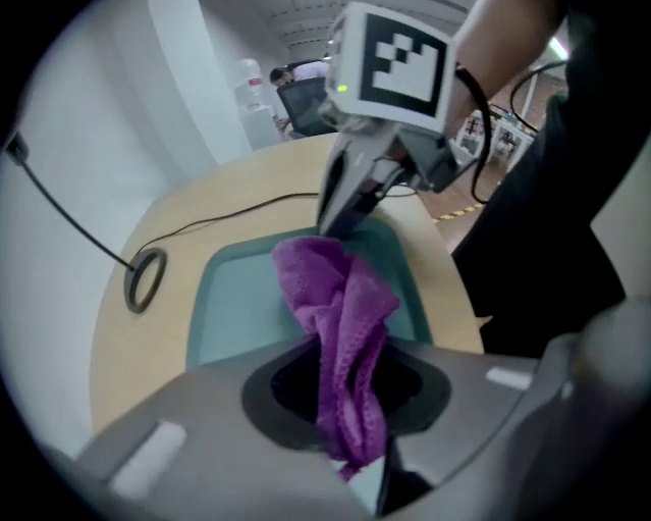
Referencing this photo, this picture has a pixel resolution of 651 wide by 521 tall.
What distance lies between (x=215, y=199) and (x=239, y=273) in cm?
23.2

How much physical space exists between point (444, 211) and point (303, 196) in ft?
4.35

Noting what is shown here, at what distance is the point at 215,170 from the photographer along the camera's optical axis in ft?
1.25

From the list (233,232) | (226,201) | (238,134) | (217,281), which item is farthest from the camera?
(238,134)

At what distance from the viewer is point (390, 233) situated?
0.16 m

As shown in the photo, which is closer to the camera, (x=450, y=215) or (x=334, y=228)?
(x=334, y=228)

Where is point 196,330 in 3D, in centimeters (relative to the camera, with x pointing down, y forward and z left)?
(7.8, 13.2, 14.4)

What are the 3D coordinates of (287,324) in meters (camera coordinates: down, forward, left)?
(0.059, 0.133, 0.035)

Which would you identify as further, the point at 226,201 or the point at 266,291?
the point at 226,201

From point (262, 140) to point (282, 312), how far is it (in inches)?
59.67

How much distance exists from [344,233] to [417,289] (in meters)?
0.09

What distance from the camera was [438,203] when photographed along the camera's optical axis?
1.08m

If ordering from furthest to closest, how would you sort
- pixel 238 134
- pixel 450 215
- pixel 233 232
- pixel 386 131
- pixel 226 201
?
pixel 450 215, pixel 238 134, pixel 226 201, pixel 233 232, pixel 386 131

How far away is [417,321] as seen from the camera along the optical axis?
0.380 ft

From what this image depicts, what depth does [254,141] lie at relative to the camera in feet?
3.43

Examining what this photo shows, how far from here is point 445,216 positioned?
3.282 ft

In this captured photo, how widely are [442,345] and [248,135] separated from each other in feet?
5.23

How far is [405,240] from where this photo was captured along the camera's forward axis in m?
0.16

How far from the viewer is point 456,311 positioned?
0.11 m

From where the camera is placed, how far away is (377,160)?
0.09m

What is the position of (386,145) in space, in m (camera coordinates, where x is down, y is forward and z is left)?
(-0.070, 0.076, -0.037)

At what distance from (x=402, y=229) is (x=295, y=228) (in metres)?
0.13

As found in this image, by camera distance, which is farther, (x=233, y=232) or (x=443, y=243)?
(x=233, y=232)
